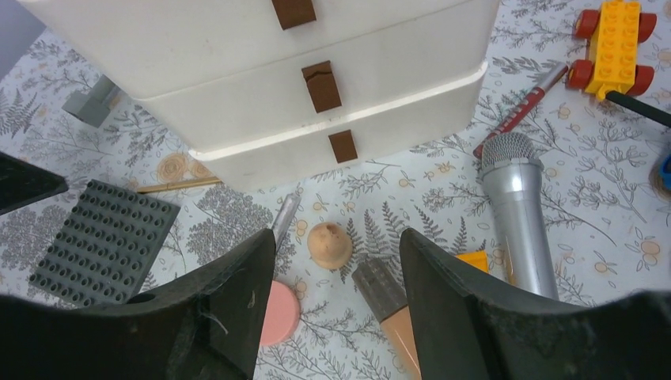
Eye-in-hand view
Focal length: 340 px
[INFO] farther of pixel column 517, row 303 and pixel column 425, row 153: pixel column 425, row 153
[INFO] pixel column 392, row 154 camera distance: 35.1 centimetres
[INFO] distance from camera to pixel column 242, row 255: 10.7 centimetres
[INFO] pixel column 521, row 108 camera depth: 32.9 centimetres
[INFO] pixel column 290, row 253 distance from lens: 33.2 centimetres
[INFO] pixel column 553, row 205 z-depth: 30.2 centimetres
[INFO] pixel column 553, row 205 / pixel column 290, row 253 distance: 24.4 centimetres
